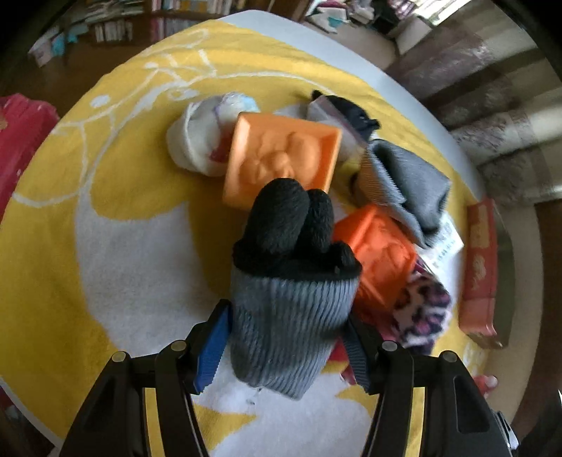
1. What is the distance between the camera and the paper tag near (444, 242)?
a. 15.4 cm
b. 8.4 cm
a. 15.4 cm
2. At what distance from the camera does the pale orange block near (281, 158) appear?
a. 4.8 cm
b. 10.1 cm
b. 10.1 cm
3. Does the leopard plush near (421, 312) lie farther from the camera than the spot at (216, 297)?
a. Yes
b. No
b. No
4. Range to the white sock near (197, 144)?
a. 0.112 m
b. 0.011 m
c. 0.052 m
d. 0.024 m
a. 0.112 m
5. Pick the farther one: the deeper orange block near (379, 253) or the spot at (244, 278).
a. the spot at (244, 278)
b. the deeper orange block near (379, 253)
b. the deeper orange block near (379, 253)
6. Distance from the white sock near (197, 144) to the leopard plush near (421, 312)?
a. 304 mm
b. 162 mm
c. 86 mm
b. 162 mm
